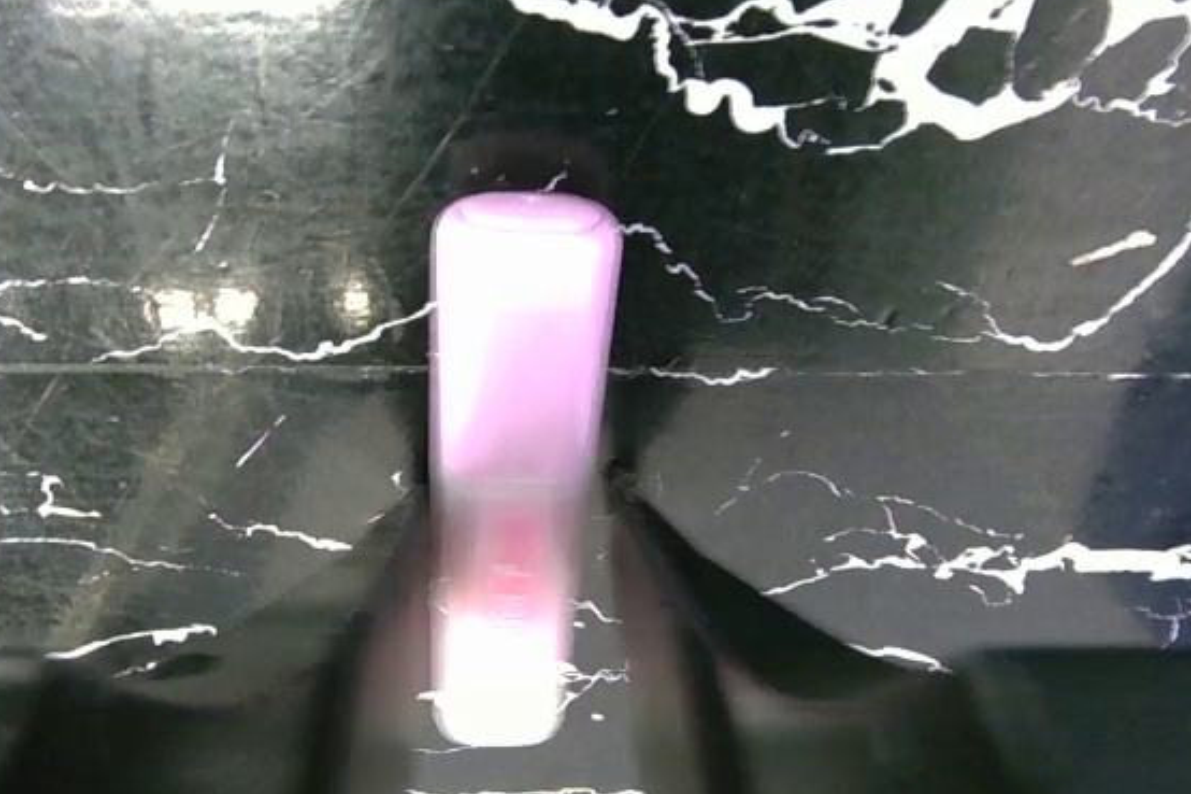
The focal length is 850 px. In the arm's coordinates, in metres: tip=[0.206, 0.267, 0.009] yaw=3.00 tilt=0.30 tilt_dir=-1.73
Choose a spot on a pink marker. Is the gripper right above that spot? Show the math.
Pink marker: pixel (523, 409)
Spot straight below the gripper: (520, 506)
Error right in the image ≈ 0.001 m
Error up in the image ≈ 0.030 m
Image right, in the arm's axes = (cos(yaw), sin(yaw)) = (cos(3.00), sin(3.00)) = (-0.990, 0.141)
Image up, in the arm's axes = (-sin(yaw), cos(yaw)) = (-0.141, -0.990)
Move = error right · image right + error up · image up = 0.001 · (-0.990, 0.141) + 0.030 · (-0.141, -0.990) = (-0.005, -0.030) m
Goal = tip + move = (0.206, 0.267) + (-0.005, -0.030) = (0.201, 0.237) m
Distance to move = √((-0.005)² + (-0.030)²) = 0.030 m
Lined up (within 0.02 m)? 0.030 ≥ 0.02, so no
